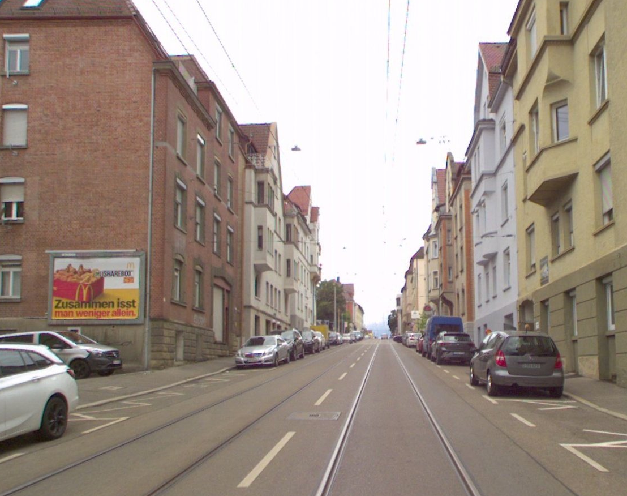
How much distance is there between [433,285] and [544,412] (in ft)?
158

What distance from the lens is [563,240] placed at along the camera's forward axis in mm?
17651

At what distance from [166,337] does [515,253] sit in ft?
51.0

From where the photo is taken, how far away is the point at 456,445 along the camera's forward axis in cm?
678

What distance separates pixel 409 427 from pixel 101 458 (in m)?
4.38

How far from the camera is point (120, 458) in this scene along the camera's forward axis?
262 inches

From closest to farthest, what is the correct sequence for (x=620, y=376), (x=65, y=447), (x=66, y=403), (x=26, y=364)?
(x=65, y=447) < (x=26, y=364) < (x=66, y=403) < (x=620, y=376)

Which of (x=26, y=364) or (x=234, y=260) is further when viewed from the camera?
(x=234, y=260)

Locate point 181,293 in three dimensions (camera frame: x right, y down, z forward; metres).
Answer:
(-5.79, 2.13, 25.47)

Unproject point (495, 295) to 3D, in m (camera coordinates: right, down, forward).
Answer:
(9.79, 2.54, 28.35)

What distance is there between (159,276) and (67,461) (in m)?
17.0

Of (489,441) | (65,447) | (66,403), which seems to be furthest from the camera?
(66,403)

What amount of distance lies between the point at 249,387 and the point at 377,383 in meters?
3.67

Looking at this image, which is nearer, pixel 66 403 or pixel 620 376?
pixel 66 403

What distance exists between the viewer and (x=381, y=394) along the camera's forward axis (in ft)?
41.5

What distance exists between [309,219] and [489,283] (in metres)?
39.7

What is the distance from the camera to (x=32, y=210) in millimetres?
24626

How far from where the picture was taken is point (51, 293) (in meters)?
23.7

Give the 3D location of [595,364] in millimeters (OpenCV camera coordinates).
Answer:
(7967, 3211, 14368)

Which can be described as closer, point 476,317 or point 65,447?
point 65,447

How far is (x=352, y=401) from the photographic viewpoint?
38.1 feet

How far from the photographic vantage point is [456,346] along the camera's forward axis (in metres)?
24.0

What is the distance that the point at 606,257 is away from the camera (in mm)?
13820
